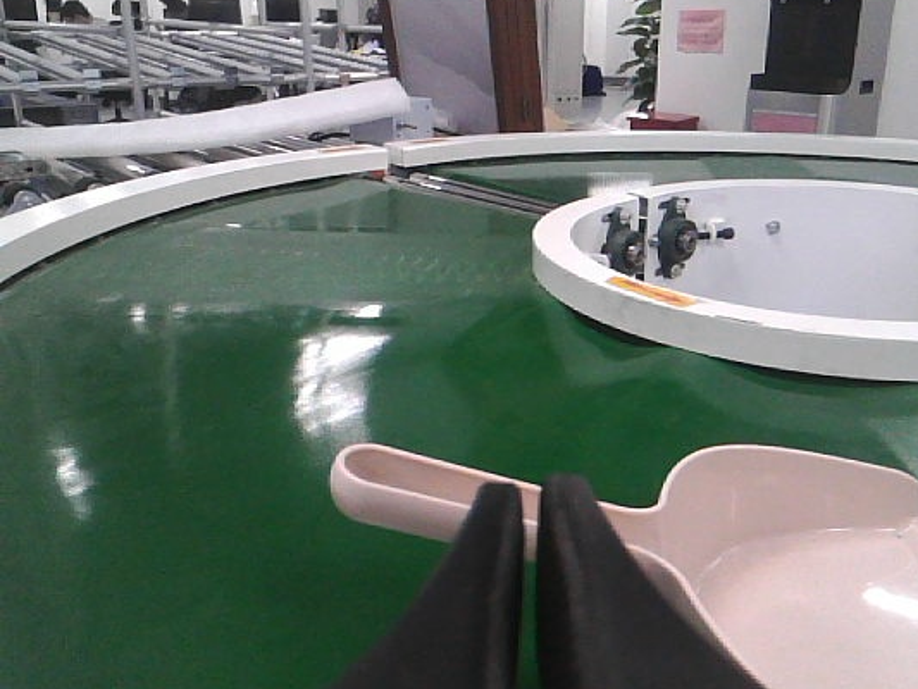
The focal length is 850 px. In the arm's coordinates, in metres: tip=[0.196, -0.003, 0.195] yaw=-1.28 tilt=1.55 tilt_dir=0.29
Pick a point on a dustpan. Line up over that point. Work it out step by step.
Dustpan: at (829, 584)
Where the gripper would land: (529, 533)
Offset right in the picture ~ 0.137 m
Offset up in the picture ~ 0.209 m (as if seen from straight overhead; perspective puts the point's pixel below the landing spot)
Picture right, in the arm's axes = (cos(yaw), sin(yaw)) = (cos(-1.28), sin(-1.28)) = (0.287, -0.958)
Picture up, in the arm's axes = (-sin(yaw), cos(yaw)) = (0.958, 0.287)
Move = offset right * picture right + offset up * picture up = 0.137 * (0.287, -0.958) + 0.209 * (0.958, 0.287) = (0.240, -0.071) m
Target = tip + move = (0.196, -0.003) + (0.240, -0.071) = (0.436, -0.074) m
Distance to move = sqrt(0.240**2 + (-0.071)**2) = 0.250 m
Lined up before moving (within 0.02 m)? 0.250 >= 0.02, so no
